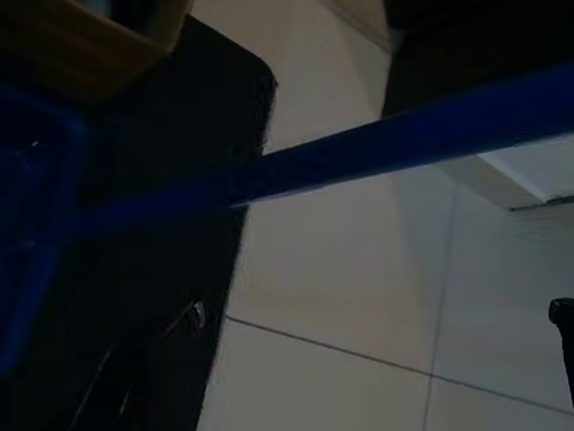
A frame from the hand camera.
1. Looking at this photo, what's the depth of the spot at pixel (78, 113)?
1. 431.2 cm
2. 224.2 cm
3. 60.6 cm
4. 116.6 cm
3
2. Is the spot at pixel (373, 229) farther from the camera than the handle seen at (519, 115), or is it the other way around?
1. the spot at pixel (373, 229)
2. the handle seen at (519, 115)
1
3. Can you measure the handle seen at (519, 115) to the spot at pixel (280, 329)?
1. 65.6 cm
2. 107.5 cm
1
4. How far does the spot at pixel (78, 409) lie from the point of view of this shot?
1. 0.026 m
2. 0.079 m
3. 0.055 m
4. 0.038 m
2
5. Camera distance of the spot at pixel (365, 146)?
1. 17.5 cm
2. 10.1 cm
1
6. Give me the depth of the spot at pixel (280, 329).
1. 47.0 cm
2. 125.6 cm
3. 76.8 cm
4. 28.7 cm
3
